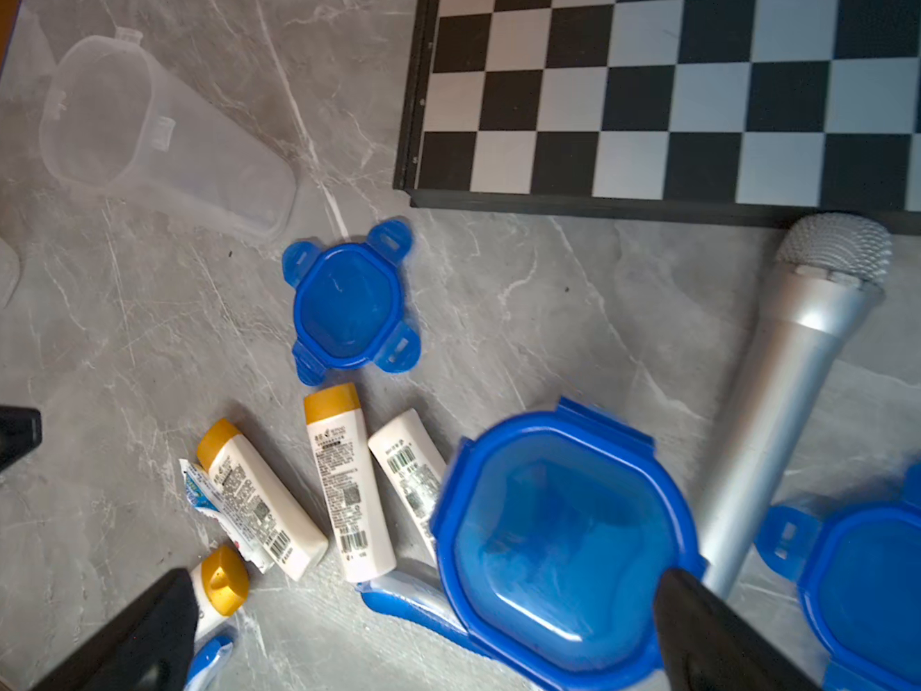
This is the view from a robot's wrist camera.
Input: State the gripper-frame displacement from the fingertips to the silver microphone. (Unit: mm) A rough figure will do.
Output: Right 190 mm, up 1 mm, forward 147 mm
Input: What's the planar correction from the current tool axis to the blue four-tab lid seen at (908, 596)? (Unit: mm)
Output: Right 240 mm, down 127 mm
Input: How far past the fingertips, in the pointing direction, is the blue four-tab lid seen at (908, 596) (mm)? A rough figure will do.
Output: 91 mm
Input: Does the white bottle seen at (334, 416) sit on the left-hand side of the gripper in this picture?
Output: Yes
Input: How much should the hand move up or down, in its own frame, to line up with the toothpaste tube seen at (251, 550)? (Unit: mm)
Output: Down 196 mm
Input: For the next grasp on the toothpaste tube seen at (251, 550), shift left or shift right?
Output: Left
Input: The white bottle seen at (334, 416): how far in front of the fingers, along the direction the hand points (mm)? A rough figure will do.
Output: 196 mm
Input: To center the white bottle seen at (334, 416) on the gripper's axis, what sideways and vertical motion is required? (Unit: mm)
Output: Left 63 mm, down 105 mm
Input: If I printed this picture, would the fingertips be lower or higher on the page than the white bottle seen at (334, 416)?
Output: Lower
